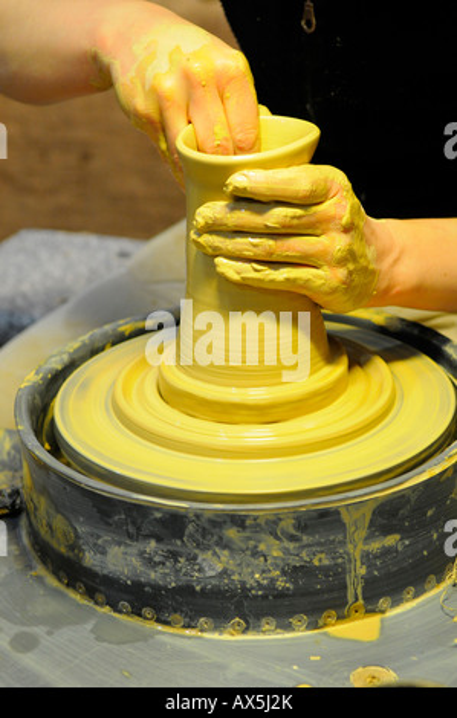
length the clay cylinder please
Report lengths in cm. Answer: ~21.5 cm
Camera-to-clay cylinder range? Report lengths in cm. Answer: ~101.9 cm
